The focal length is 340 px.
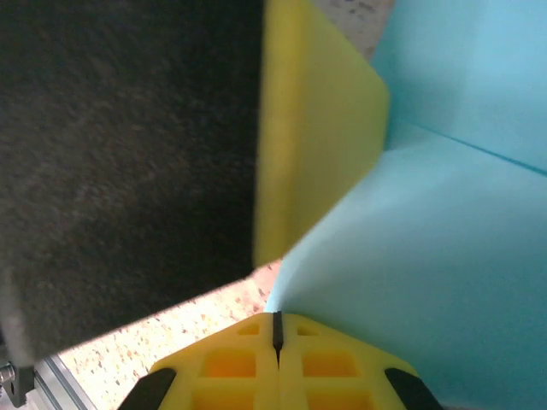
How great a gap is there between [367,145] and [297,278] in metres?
0.043

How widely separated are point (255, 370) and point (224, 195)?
4.1 centimetres

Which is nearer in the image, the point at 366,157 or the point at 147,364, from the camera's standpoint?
the point at 366,157

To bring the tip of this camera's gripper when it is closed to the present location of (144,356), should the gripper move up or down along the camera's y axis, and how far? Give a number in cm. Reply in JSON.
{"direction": "down", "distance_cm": 3.0}

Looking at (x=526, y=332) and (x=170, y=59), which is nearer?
(x=170, y=59)

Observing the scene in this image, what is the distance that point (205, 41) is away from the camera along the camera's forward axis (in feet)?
0.104

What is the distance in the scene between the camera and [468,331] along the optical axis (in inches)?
2.64

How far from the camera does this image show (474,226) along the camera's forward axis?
64mm

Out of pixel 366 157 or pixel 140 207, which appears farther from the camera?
pixel 366 157

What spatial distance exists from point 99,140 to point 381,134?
5.4 centimetres

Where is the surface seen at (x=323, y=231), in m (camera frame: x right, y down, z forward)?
(0.012, 0.006, 0.083)

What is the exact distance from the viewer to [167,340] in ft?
0.430

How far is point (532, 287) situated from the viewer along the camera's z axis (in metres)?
0.060

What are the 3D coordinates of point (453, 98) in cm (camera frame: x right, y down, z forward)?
(3.4, -2.1, 6.3)

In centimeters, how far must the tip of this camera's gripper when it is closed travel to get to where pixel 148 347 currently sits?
7.7

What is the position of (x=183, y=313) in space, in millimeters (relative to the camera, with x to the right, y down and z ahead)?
(-33, 38, 122)

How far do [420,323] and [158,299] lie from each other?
58mm

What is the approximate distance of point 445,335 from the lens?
0.228 ft

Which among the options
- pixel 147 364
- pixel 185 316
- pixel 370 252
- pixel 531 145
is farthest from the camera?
pixel 147 364

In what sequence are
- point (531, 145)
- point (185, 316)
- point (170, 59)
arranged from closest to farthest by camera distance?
1. point (170, 59)
2. point (531, 145)
3. point (185, 316)

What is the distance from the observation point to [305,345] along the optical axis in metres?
0.072

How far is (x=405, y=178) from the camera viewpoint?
0.229 feet

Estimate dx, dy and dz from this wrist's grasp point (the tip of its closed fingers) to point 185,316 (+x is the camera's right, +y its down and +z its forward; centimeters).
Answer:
(-3.4, 0.5, 2.8)

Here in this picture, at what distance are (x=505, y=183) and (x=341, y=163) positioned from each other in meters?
0.032

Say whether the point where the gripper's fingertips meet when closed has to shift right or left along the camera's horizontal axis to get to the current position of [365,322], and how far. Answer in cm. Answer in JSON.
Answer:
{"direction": "right", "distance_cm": 2.0}

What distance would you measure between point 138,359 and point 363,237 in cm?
12.2

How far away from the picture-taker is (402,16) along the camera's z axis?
0.066m
